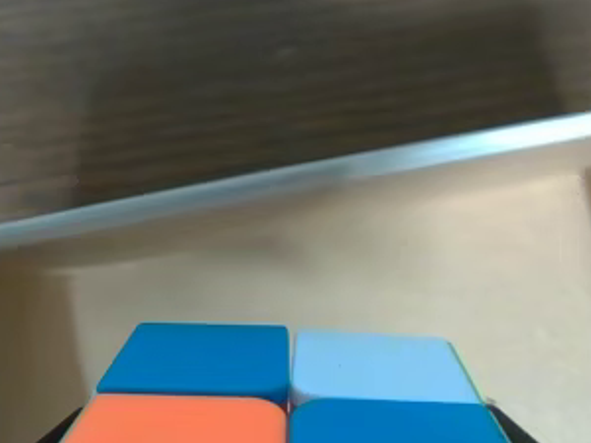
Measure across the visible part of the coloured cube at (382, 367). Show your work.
Actual span ≈ 2.4 cm
Opposite edges: (292, 367), (463, 367)
Apparent span = 463 − 292 = 171 px
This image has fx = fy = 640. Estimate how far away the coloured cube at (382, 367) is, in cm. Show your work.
Distance = focal length × actual span ÷ apparent span = 640 × 2.4 ÷ 171 = 9.0 cm
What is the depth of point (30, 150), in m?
0.208
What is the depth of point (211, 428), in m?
0.074
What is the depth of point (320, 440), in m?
0.071
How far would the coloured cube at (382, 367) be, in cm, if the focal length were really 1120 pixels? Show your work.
Distance = focal length × actual span ÷ apparent span = 1120 × 2.4 ÷ 171 = 15.7 cm
